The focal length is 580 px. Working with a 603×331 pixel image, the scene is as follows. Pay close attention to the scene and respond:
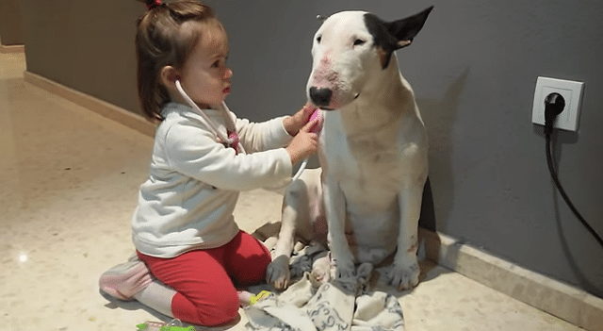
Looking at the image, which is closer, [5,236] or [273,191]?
[5,236]

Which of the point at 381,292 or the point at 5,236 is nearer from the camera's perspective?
the point at 381,292

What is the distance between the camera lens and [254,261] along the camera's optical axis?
48.7 inches

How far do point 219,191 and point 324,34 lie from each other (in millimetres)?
381

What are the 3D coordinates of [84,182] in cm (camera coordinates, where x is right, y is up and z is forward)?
(-68, -5, 181)

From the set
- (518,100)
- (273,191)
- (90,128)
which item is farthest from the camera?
(90,128)

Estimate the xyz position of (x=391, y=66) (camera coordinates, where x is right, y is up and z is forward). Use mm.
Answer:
(171, 188, 1099)

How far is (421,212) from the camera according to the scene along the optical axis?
1351 mm

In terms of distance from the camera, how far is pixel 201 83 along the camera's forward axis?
1.13m

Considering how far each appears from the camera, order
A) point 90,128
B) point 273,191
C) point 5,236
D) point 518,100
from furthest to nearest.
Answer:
point 90,128, point 273,191, point 5,236, point 518,100

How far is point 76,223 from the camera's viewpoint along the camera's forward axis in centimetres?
153

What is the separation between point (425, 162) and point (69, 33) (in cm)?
215

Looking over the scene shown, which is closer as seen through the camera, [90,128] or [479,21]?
[479,21]

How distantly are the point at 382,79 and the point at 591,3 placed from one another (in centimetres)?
37

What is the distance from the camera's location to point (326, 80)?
0.98 m

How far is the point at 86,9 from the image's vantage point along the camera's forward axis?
8.40 ft

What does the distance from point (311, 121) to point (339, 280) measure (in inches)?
13.7

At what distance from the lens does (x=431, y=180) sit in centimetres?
130

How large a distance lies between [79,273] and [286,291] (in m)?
0.47

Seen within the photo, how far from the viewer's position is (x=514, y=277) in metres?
1.19

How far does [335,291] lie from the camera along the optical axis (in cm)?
113

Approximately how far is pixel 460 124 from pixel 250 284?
1.84 feet

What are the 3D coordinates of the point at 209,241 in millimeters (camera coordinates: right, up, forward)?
(-186, -155, 1172)
